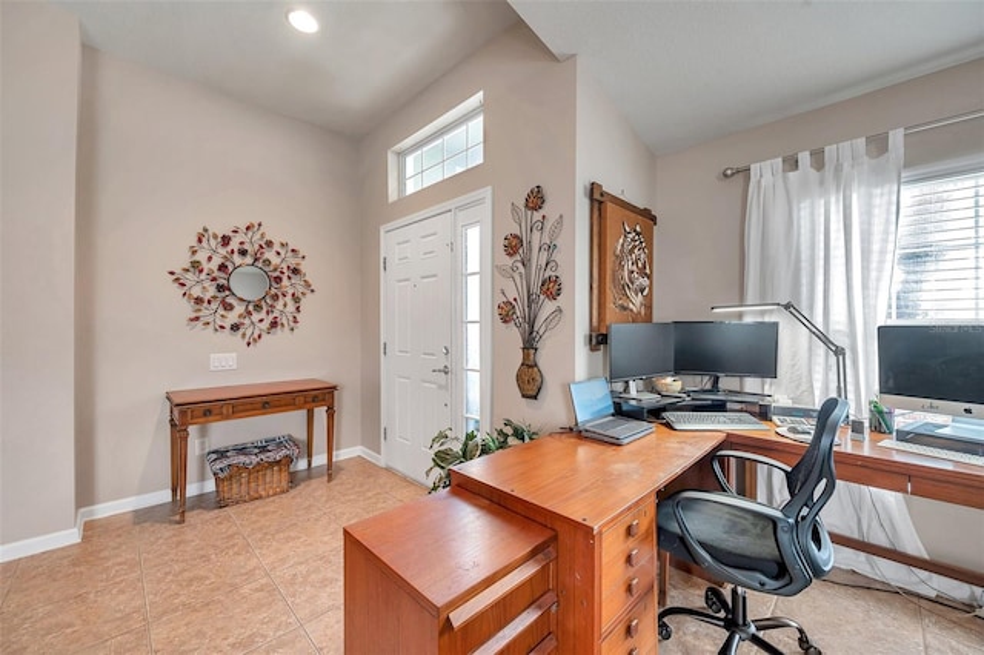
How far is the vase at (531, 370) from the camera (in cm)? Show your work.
Opposite edges: (530, 346), (530, 400)
Physical size ≈ 31.0 cm
Apparent size = 400 − 346 = 54 px
Focal length ≈ 390 px
Depth = focal length × physical size / apparent size = 390 × 31.0 / 54 = 223.9 cm
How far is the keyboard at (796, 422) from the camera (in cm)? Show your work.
Opposite edges: (771, 421), (815, 422)
Physical size ≈ 21.7 cm
Apparent size = √((815 − 771)² + (422 − 421)²) = 44 px
Depth = focal length × physical size / apparent size = 390 × 21.7 / 44 = 192.3 cm
